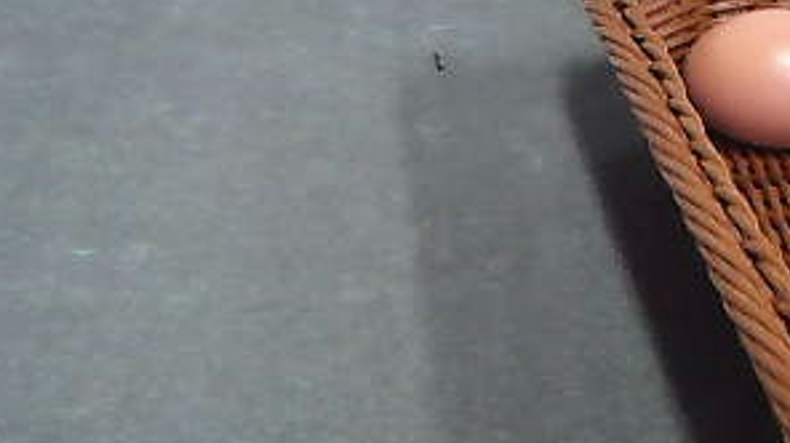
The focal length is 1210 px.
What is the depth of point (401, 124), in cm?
43.8
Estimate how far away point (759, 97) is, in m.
0.378
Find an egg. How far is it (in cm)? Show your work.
Pixel: (777, 78)
Opposite edges: (783, 9), (783, 148)
Apparent size = 148 - 9 = 139 px
Physical size ≈ 4.5 cm
Distance from the camera = focal length * physical size / apparent size = 1210 * 4.5 / 139 = 39.2 cm
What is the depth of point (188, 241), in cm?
37.8
